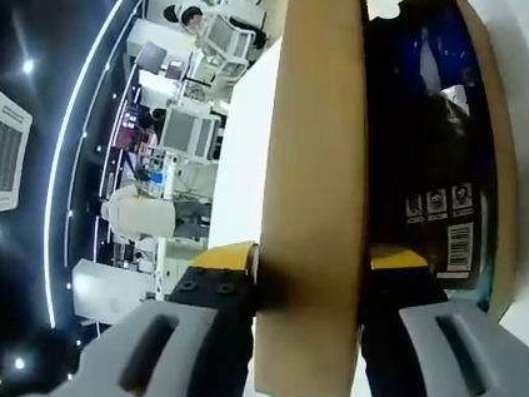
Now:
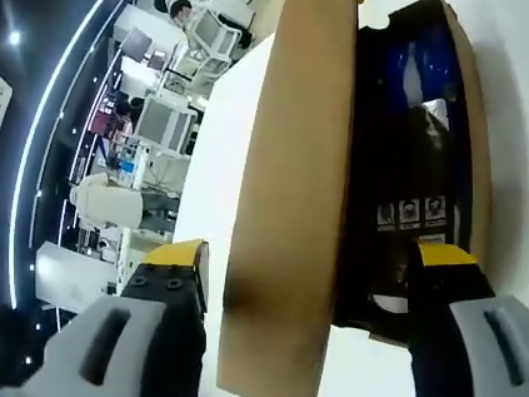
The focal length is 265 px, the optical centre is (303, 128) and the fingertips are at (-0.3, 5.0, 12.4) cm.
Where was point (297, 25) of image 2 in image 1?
[302, 26]
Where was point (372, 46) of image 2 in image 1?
[384, 37]
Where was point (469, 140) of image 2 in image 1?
[490, 125]
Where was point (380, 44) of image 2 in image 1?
[393, 34]
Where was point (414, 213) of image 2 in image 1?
[441, 203]
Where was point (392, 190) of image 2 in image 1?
[415, 182]
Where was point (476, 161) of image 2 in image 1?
[498, 146]
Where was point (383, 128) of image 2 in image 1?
[403, 119]
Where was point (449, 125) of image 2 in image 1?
[470, 111]
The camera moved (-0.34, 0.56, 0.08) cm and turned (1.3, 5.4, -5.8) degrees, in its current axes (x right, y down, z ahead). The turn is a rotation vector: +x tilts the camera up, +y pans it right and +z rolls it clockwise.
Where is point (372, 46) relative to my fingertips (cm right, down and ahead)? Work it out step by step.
Same point in image 1: (384, 37)
Lens distortion: small
With the camera's turn undone = (384, 37) rotated by (-1.3, -5.4, 5.8) degrees = (365, 53)
Disparity in x = 365 - 372 = -7 px, too small to triangulate
Estimated depth ≈ 28.2 cm
Right of the camera ≈ 7.8 cm
Down from the camera ≈ -9.2 cm
From the fingertips = (right, down, depth) - fingertips = (7.8, -9.2, 28.2) - (-0.3, 5.0, 12.4) = (8.1, -14.2, 15.8) cm
Is that point where the fingertips would close? no
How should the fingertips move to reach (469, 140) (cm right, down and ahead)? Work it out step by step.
Same point in image 1: (490, 125)
Lens distortion: too large to triangulate
Estimated depth ≈ 16.6 cm
Right of the camera ≈ 12.2 cm
Down from the camera ≈ 0.9 cm
From the fingertips = (right, down, depth) - fingertips = (12.2, 0.9, 16.6) - (-0.3, 5.0, 12.4) = (12.5, -4.1, 4.2) cm
Is that point where the fingertips would close? no
